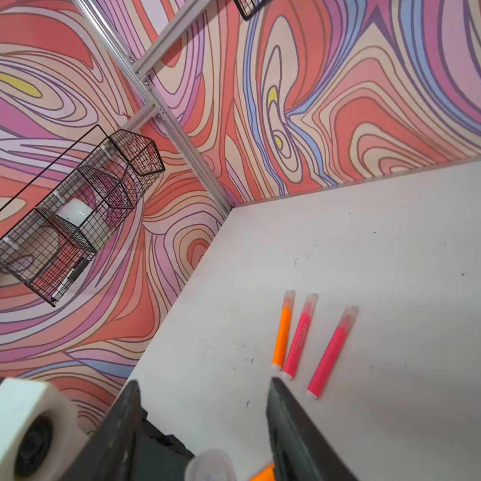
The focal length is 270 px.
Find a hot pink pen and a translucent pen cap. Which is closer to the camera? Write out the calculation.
Hot pink pen: pixel (325, 366), depth: about 36.9 cm
Translucent pen cap: pixel (312, 298), depth: about 45.8 cm
Comparison: 36.9 < 45.8
Closer: hot pink pen
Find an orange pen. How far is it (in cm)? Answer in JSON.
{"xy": [283, 334], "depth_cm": 44.2}
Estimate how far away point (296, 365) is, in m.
0.40
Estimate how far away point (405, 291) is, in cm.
38.1
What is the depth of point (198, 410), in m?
0.46
